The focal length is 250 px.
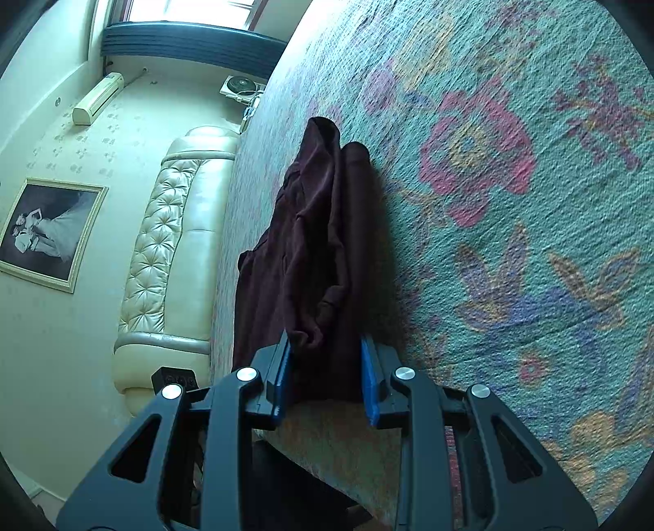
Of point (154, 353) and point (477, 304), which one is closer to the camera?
point (477, 304)

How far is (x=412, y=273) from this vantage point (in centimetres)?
12.9

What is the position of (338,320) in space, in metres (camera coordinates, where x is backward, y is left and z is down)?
(-0.120, -0.003, 0.025)

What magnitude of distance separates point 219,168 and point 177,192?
0.334 metres

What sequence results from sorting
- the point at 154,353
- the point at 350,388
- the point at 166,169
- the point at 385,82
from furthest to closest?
the point at 166,169
the point at 154,353
the point at 385,82
the point at 350,388

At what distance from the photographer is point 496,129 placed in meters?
0.083

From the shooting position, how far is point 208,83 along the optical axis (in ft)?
7.034

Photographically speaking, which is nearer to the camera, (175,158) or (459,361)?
(459,361)

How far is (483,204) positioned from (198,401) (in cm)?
13.8

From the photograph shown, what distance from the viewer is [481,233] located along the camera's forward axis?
9.4cm

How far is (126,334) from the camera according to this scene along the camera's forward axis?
3.340 feet

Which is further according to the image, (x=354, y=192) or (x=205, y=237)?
(x=205, y=237)

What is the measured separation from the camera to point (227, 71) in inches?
87.33

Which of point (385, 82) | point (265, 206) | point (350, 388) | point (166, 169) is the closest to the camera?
point (350, 388)

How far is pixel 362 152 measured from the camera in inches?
5.77

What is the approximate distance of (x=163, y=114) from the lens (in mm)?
1782

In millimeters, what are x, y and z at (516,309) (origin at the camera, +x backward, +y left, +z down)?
(-75, -71, 15)

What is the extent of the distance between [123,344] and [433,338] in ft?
5.055

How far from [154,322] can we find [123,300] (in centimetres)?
31.4

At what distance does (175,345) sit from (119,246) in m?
0.921

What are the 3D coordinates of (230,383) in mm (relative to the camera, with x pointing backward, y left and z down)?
(-74, 34, 39)

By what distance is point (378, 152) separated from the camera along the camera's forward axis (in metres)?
0.164

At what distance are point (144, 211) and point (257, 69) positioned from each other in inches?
84.38
